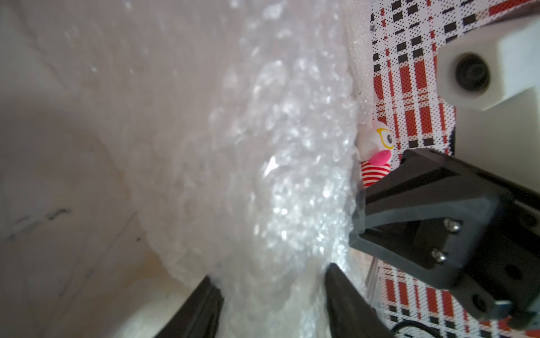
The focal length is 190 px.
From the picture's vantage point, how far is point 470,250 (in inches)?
4.19

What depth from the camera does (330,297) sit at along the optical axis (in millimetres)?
78

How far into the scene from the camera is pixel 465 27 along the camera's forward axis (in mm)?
453

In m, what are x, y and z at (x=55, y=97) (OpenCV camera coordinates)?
(-0.081, -0.024, 0.071)

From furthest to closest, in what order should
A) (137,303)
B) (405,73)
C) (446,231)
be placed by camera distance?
(405,73) → (446,231) → (137,303)

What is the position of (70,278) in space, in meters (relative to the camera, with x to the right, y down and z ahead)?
(-0.076, 0.040, 0.071)

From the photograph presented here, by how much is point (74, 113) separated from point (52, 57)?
1.9 centimetres

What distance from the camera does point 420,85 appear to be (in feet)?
1.679

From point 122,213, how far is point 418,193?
0.158 m

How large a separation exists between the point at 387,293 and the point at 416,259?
0.605m

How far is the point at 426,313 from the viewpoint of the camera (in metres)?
0.522

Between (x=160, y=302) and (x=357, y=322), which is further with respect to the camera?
(x=160, y=302)

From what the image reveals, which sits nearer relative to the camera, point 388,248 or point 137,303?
point 137,303

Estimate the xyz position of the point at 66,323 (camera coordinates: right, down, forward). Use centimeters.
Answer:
(-7.6, 5.4, 7.0)

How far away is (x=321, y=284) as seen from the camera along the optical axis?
8.4cm

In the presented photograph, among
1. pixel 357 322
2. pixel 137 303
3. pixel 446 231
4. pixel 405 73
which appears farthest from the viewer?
pixel 405 73

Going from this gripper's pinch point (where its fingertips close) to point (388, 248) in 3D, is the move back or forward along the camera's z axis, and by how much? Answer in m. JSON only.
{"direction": "forward", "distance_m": 0.026}

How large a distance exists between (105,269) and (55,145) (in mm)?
50

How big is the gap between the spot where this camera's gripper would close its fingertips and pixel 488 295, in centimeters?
12.0

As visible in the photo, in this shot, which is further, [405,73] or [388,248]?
[405,73]

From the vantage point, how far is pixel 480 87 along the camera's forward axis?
101 mm

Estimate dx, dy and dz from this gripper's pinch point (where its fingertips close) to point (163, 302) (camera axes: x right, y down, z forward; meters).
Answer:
(-0.055, 0.014, 0.001)

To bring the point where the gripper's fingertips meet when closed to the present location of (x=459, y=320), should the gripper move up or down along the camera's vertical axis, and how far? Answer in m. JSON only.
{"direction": "down", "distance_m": 0.316}

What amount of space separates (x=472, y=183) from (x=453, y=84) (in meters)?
0.053

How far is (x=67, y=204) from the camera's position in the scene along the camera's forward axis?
72 mm

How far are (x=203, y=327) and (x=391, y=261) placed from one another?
0.117 meters

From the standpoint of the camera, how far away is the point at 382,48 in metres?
0.556
